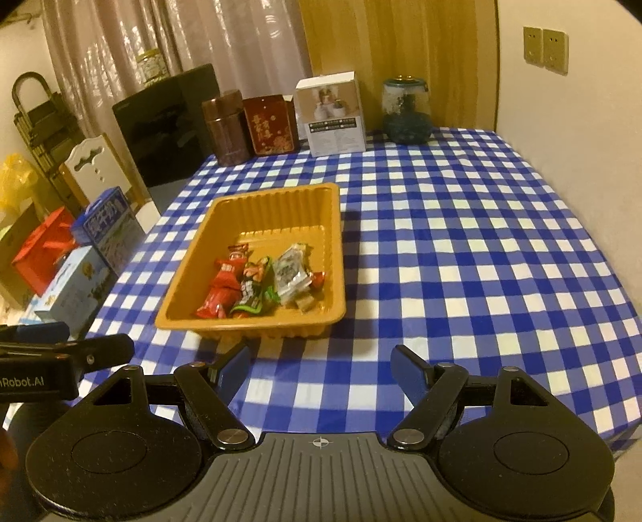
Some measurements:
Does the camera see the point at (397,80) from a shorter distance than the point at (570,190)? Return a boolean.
False
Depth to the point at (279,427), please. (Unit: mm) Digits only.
270
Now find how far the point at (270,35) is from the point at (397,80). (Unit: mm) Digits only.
1085
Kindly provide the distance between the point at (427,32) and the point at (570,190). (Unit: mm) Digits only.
506
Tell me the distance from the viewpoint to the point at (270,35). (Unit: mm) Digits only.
1163
